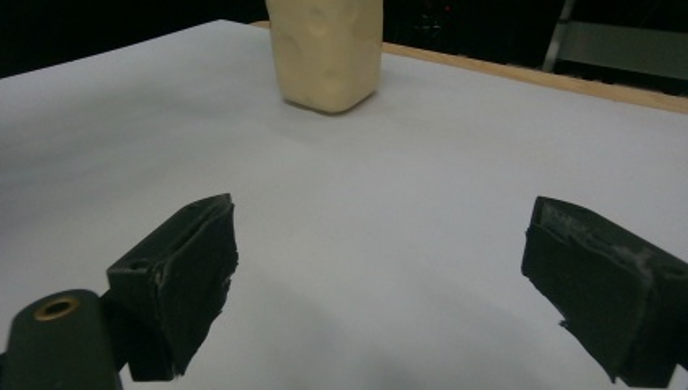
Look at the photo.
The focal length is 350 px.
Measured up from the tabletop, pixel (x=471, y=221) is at zero centimetres.
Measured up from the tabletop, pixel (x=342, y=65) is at five centimetres.
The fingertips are eight centimetres off the tabletop.
